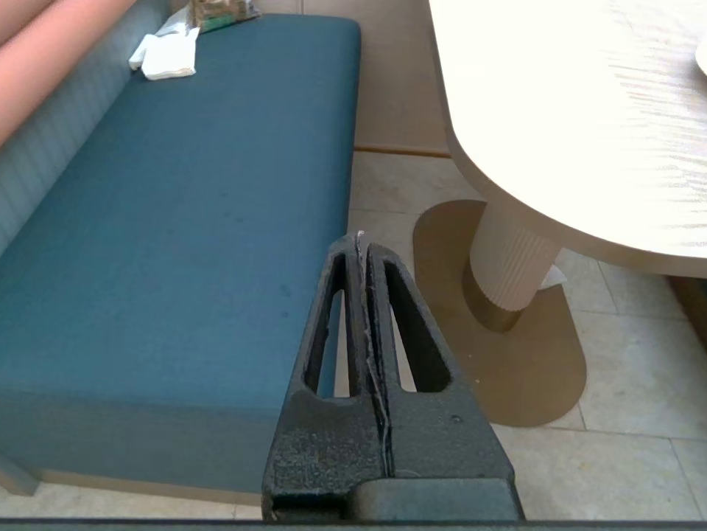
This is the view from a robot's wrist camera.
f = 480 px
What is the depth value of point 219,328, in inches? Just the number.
25.1

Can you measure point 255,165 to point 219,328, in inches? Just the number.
14.3

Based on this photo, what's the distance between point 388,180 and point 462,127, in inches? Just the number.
49.1

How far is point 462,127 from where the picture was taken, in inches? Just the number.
17.7

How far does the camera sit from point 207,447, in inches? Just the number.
26.5

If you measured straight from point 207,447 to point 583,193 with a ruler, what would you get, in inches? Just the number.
22.6

